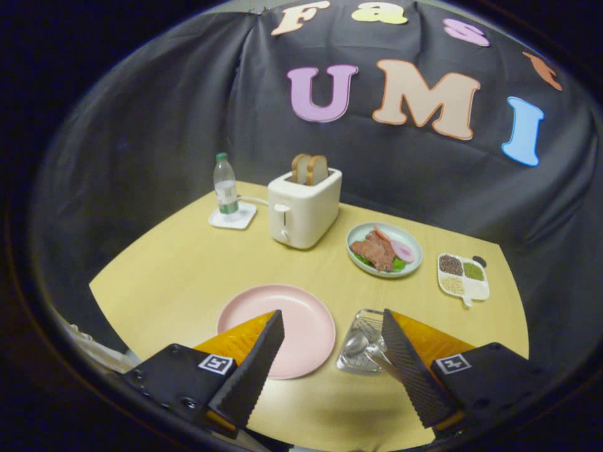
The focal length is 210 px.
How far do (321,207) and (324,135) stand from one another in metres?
0.419

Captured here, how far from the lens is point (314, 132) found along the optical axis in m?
0.726

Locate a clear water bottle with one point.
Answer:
(225, 188)

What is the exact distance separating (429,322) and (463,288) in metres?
0.145

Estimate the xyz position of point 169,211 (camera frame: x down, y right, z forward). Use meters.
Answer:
(-0.091, -0.712, 0.926)

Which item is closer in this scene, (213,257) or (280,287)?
(280,287)

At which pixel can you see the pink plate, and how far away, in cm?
(298, 314), 34.6 cm

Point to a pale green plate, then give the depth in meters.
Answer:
(355, 237), 0.534 meters

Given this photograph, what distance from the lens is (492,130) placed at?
0.373 m

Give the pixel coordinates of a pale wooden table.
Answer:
(185,276)

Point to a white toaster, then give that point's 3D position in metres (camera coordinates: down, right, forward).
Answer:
(303, 210), at (-0.038, 0.003, 0.439)

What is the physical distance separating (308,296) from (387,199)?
560 millimetres

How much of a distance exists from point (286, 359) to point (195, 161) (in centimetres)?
101.1

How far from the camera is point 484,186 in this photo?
0.491 metres

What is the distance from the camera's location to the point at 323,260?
48.1 cm

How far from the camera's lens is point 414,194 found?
66.5cm

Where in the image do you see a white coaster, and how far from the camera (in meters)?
[233,217], 0.612 meters

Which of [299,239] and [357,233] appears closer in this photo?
[299,239]

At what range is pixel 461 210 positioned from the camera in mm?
590

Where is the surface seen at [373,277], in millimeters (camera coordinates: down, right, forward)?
(133, 159, 428)

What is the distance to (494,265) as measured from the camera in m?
0.407

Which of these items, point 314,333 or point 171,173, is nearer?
point 314,333

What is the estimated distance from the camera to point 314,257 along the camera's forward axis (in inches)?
19.23
